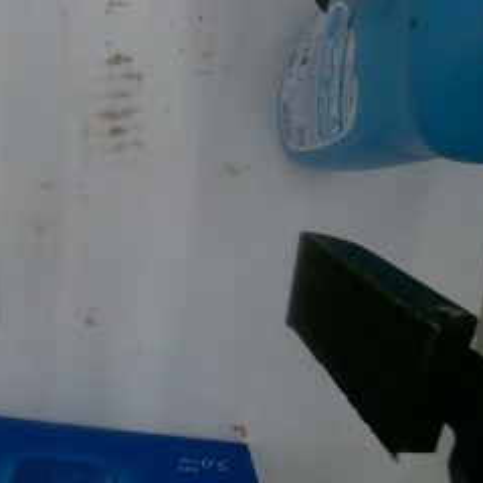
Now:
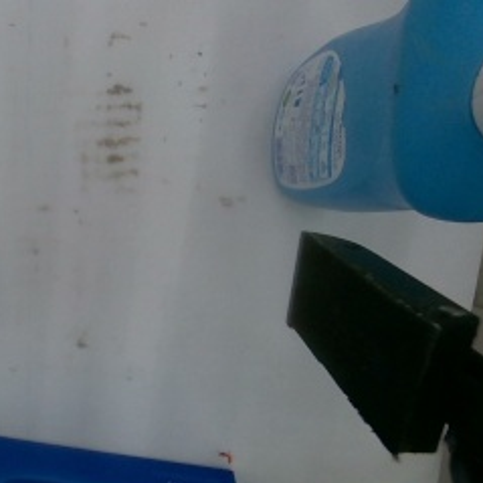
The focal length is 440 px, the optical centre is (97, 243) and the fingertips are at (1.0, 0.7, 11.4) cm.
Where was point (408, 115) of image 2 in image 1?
[426, 49]
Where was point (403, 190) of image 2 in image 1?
[423, 136]
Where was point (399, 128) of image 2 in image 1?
[416, 65]
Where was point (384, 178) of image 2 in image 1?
[402, 125]
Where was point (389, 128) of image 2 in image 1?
[405, 67]
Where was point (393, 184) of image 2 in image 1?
[411, 130]
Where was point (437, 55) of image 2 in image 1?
out of view
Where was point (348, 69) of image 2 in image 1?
[359, 15]
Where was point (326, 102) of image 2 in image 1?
[335, 53]
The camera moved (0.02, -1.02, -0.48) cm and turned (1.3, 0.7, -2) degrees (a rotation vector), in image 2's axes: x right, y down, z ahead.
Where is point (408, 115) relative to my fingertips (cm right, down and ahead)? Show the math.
In image 1: (426, 49)
Lens distortion: small
With the camera's turn undone = (426, 49) rotated by (-1.3, -0.7, 2) degrees = (421, 74)
Shift in y = 74 − 115 = -41 px
Pixels from centre = 74 − 243 = -169 px
Depth = (focal length × move down − pixels from centre × move ahead) / shift = (440 × (-1.02) − (-169) × (-0.48)) / (-41) = (-448.8 − 81.12) / (-41) = -529.92 / (-41) = 12.9 cm
Right of the camera = (x − centre x) × depth / focal length = (408 − 97) × 12.9 / 440 = 9.1 cm
Down from the camera = (y − centre y) × depth / focal length = (115 − 243) × 12.9 / 440 = -3.8 cm
From the fingertips = (right, down, depth) − fingertips = (9.1, -3.8, 12.9) − (1.0, 0.7, 11.4) = (8.1, -4.5, 1.5) cm
Between the fingers? no
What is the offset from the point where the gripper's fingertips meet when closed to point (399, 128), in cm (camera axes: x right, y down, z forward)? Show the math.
In image 1: (416, 65)
Lens distortion: small
With the camera's turn undone = (416, 65) rotated by (-1.3, -0.7, 2) degrees = (411, 89)
Shift in y = 89 − 128 = -39 px
Pixels from centre = 89 − 243 = -154 px
Depth = (focal length × move down − pixels from centre × move ahead) / shift = (440 × (-1.02) − (-154) × (-0.48)) / (-39) = (-448.8 − 73.92) / (-39) = -522.72 / (-39) = 13.4 cm
Right of the camera = (x − centre x) × depth / focal length = (399 − 97) × 13.4 / 440 = 9.2 cm
Down from the camera = (y − centre y) × depth / focal length = (128 − 243) × 13.4 / 440 = -3.5 cm
From the fingertips = (right, down, depth) − fingertips = (9.2, -3.5, 13.4) − (1.0, 0.7, 11.4) = (8.2, -4.2, 2.0) cm
Between the fingers? no
